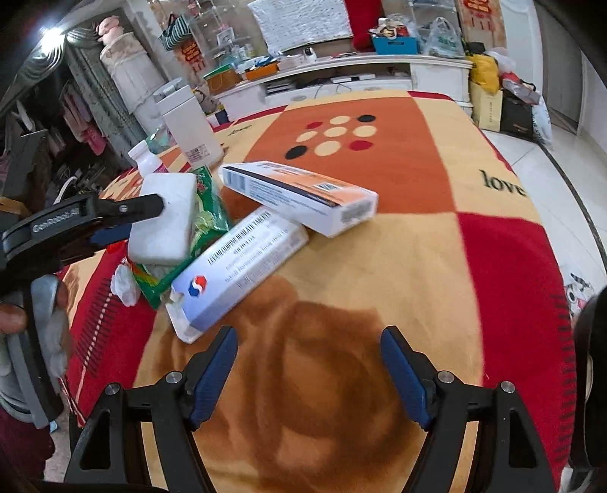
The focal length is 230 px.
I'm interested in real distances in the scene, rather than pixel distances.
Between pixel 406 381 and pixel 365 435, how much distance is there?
49 millimetres

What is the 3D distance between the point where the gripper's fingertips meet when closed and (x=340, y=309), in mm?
28

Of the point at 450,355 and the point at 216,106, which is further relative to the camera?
the point at 216,106

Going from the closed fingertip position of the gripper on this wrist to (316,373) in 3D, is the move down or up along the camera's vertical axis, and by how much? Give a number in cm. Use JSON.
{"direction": "down", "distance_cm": 2.3}

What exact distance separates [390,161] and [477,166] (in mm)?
95

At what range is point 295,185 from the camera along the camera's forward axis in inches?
6.41

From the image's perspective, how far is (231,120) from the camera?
1613 mm

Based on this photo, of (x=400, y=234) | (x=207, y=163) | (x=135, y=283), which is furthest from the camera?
(x=207, y=163)

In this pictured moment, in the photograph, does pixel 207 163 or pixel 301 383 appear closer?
pixel 301 383

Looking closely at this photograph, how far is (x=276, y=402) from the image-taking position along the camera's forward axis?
4.75 inches

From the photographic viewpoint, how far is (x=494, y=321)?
10.7cm

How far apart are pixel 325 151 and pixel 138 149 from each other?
0.326 m

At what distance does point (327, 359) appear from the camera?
0.128 m

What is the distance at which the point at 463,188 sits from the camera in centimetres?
16.7

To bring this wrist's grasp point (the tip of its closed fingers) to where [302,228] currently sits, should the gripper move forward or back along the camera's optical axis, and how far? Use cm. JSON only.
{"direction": "forward", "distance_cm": 4.2}

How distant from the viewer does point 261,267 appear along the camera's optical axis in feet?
0.545

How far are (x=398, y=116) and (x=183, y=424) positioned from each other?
396 millimetres

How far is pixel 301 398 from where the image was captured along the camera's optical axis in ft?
0.389

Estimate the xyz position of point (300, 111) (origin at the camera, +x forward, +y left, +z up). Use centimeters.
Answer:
(37.5, 0.9, 30.3)

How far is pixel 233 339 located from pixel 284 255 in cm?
8.1

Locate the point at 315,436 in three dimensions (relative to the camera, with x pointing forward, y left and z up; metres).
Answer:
(0.104, -0.005, -0.090)

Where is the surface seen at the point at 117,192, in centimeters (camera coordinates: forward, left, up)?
(53.0, 58.9, 24.4)

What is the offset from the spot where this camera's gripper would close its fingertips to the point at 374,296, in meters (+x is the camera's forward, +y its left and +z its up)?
(0.013, -0.042, 0.019)

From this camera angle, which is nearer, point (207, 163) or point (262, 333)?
point (262, 333)

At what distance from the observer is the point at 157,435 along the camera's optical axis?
0.045 meters

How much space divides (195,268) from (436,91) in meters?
1.724

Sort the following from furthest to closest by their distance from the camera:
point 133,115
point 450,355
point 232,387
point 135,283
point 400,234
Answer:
point 133,115 > point 135,283 > point 400,234 > point 232,387 > point 450,355
